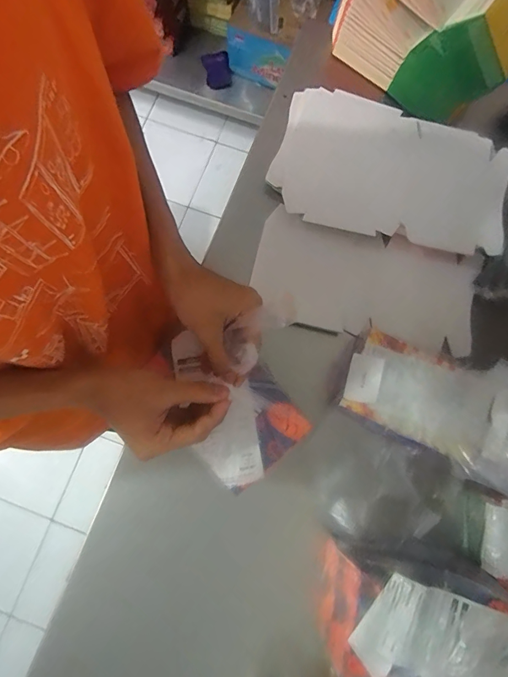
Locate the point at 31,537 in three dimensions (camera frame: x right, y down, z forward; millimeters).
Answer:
(-725, 649, 1280)

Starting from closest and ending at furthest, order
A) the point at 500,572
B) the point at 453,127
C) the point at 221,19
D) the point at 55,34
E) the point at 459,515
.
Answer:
the point at 55,34, the point at 500,572, the point at 459,515, the point at 453,127, the point at 221,19

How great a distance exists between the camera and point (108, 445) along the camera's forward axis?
4.465 ft

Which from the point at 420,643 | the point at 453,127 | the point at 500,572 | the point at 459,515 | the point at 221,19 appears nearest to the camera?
the point at 420,643

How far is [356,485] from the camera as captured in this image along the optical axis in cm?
53.3

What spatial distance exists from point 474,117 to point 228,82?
117.1cm

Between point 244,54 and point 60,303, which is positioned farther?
point 244,54

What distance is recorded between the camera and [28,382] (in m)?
0.361

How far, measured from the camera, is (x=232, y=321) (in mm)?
375

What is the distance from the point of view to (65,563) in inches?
48.59

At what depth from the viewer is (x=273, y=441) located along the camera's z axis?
16.82 inches

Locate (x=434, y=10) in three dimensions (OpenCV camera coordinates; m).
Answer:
(0.234, -0.426, 0.507)

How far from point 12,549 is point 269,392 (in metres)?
1.325

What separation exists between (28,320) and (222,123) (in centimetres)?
156.9

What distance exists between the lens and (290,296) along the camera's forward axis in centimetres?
60.7

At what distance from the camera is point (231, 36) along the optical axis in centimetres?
142.2

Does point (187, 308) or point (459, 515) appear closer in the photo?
point (187, 308)

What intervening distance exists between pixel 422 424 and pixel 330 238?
289 millimetres

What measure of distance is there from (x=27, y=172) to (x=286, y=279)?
42.1cm

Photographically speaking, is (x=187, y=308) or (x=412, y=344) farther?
(x=412, y=344)

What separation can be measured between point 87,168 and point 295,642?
2.145ft

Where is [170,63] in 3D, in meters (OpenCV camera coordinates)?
(-0.335, -1.106, 1.569)

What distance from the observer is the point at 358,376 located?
49.8cm
